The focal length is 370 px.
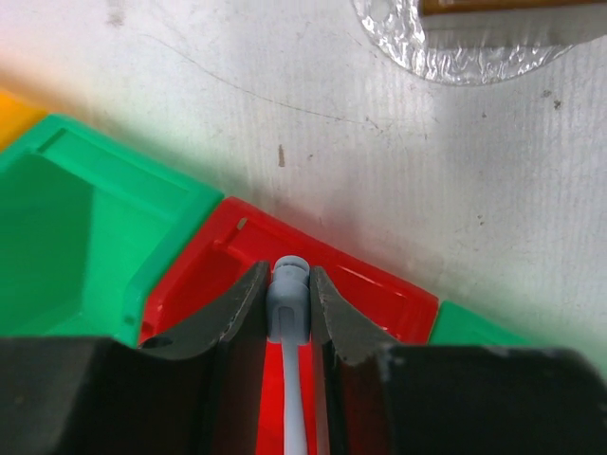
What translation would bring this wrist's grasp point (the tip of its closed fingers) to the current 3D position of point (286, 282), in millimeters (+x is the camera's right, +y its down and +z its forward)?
(0, -1, -27)

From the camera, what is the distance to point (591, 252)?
173mm

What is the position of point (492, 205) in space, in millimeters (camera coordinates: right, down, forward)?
(93, -13, 181)

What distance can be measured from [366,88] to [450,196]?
68mm

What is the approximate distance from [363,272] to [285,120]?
9.1 cm

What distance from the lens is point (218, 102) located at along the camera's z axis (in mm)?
212

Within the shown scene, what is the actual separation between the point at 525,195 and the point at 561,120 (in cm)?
3.5

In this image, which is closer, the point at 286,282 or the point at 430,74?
the point at 286,282

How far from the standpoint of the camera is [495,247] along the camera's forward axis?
7.33 inches

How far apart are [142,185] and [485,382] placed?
19.8cm

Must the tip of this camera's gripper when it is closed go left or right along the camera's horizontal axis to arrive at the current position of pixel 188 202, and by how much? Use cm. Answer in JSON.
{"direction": "left", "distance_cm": 5.4}

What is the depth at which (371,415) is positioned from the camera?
0.029 meters

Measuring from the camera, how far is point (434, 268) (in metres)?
0.200

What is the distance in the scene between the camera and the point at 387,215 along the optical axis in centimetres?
20.0

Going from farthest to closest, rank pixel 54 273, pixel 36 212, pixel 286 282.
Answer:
pixel 54 273, pixel 36 212, pixel 286 282

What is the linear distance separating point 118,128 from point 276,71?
0.383ft

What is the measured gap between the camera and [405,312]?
171mm

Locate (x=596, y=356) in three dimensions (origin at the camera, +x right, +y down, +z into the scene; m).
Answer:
(0.149, 0.063, 0.187)

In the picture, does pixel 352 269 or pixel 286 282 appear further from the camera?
pixel 352 269

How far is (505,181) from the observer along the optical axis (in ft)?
0.576

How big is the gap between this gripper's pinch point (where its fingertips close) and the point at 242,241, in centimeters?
4.6

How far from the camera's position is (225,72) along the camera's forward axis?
8.07 inches

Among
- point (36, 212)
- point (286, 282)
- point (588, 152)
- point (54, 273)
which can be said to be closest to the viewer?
point (286, 282)

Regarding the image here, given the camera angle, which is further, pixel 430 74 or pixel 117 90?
pixel 117 90

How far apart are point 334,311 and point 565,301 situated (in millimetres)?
153

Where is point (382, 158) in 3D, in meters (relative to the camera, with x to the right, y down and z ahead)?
(0.042, -0.037, 0.191)

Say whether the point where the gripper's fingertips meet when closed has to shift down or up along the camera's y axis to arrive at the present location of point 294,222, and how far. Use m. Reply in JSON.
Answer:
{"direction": "up", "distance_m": 0.023}
